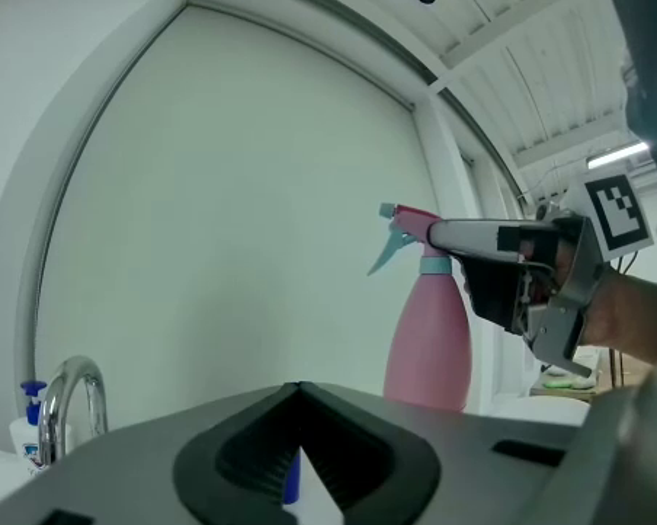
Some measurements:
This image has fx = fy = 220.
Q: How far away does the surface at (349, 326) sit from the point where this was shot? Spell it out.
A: Six hundred thirty-five millimetres
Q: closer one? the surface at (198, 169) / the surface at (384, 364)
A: The surface at (198, 169)
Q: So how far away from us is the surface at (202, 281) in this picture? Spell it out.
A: Four hundred twenty-nine millimetres
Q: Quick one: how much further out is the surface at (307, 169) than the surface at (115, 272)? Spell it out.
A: Three hundred forty-one millimetres
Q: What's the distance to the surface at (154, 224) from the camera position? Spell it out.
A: Three hundred eighty-seven millimetres
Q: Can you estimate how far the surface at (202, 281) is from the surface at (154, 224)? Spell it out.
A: One hundred seventy millimetres
